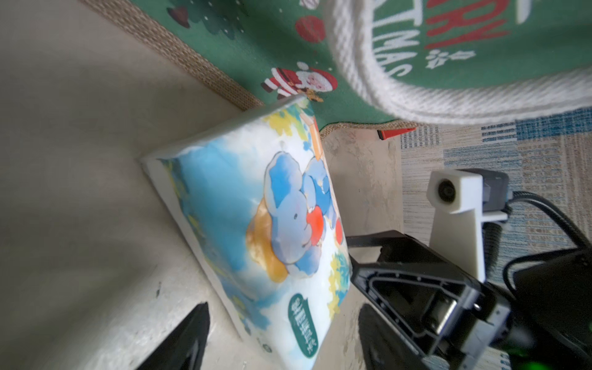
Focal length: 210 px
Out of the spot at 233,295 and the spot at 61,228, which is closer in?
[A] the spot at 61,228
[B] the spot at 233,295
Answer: [A] the spot at 61,228
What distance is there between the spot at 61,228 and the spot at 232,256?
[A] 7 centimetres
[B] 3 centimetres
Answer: [A] 7 centimetres
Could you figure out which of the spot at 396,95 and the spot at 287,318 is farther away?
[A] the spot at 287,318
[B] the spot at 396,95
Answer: [A] the spot at 287,318
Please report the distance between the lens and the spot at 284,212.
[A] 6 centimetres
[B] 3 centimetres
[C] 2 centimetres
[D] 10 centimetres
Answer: [D] 10 centimetres
